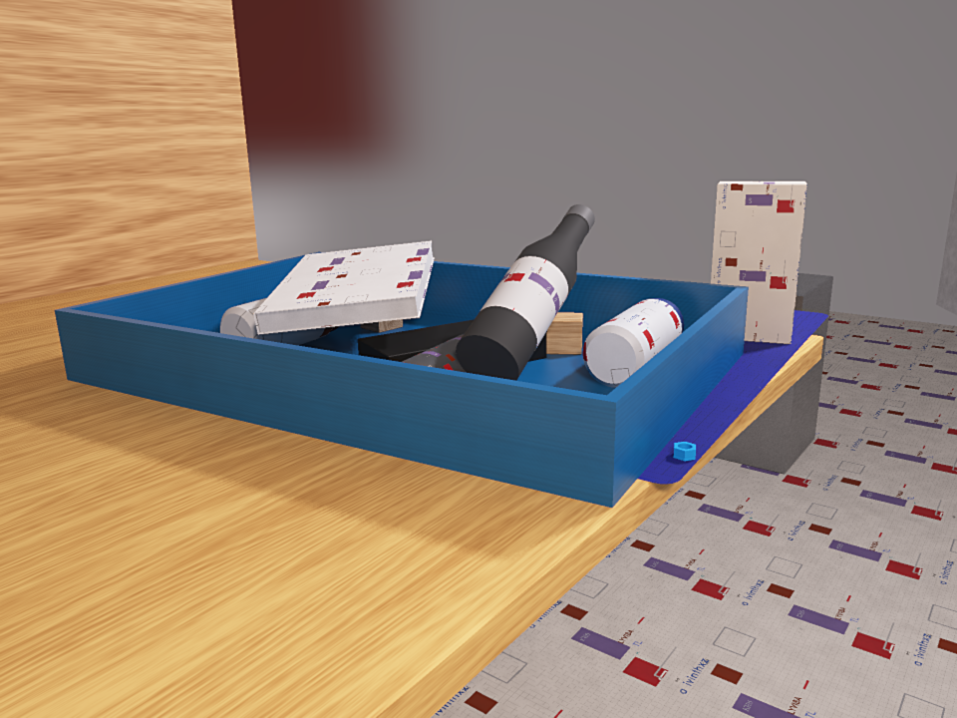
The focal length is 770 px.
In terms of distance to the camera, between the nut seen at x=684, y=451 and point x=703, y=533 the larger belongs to point x=703, y=533.
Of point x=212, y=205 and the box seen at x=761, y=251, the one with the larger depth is point x=212, y=205.
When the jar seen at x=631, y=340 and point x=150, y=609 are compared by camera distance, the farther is the jar seen at x=631, y=340.
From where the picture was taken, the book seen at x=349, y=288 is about eighty-one centimetres away.
